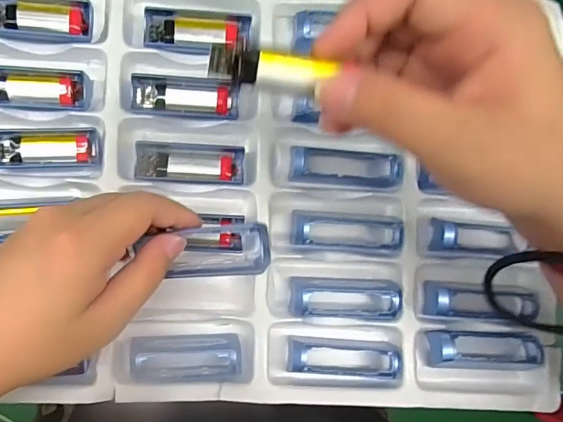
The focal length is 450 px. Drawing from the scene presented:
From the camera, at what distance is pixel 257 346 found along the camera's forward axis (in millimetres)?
323

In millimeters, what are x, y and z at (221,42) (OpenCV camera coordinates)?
(-46, -126, 346)

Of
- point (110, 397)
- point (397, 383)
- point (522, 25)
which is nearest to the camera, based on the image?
point (522, 25)

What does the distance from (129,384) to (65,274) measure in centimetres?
13.7

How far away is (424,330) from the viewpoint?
0.361 metres

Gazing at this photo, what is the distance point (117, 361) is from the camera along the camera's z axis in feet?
0.991

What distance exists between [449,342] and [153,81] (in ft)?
0.941

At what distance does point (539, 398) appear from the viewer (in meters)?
0.368

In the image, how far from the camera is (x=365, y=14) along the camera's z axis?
7.76 inches

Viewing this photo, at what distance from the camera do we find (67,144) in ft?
1.008

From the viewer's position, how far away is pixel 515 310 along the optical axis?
0.384 m

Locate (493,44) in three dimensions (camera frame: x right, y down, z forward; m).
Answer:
(0.079, -0.063, 0.193)

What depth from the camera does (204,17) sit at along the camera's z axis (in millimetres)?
342

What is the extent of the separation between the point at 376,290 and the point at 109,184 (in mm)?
208

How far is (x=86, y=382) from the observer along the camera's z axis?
0.288m

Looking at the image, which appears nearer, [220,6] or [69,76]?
[69,76]

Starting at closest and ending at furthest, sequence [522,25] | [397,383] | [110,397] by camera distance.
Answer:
[522,25] → [110,397] → [397,383]

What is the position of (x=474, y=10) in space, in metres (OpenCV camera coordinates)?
(0.071, -0.075, 0.191)

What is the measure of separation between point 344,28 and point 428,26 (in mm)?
33

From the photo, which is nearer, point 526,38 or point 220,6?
point 526,38

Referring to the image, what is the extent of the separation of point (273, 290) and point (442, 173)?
174 mm

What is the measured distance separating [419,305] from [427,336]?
25 millimetres
